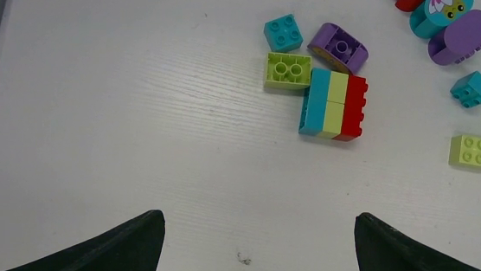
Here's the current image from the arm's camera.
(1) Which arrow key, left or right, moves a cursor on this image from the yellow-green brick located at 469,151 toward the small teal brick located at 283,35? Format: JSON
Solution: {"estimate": "left"}
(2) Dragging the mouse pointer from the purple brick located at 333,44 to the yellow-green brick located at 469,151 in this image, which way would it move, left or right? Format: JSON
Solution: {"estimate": "right"}
